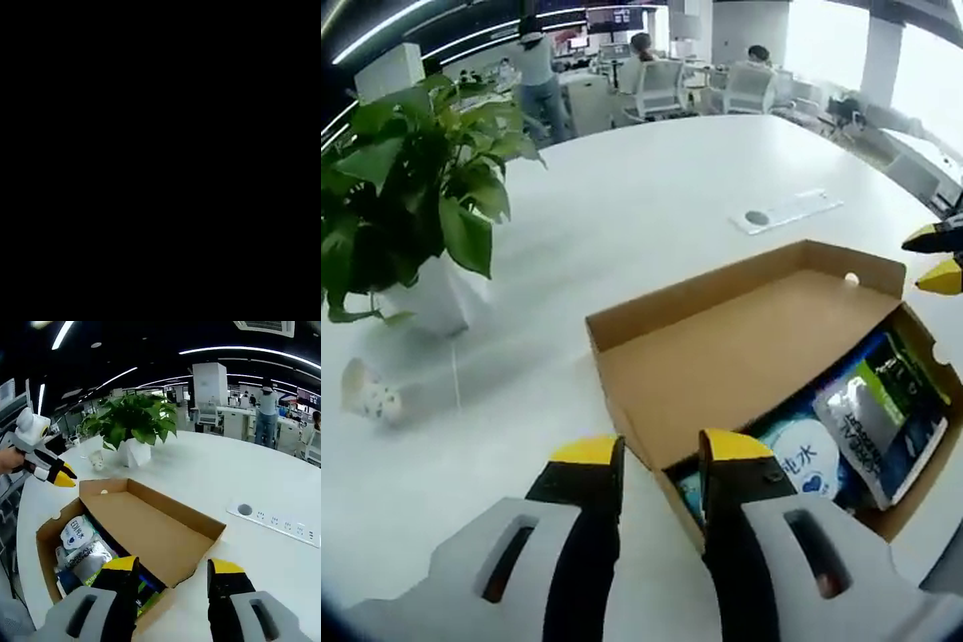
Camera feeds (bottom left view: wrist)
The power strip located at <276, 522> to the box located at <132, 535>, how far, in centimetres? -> Looks like 33.3 cm.
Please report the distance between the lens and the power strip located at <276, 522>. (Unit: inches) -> It's roughly 9.9 in from the lens.
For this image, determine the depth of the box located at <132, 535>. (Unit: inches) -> About 8.5 in.
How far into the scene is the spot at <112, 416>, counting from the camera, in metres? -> I'd say 0.445 m.
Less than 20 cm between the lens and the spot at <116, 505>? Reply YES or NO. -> NO
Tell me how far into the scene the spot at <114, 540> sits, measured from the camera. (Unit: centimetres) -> Roughly 19.2 cm.
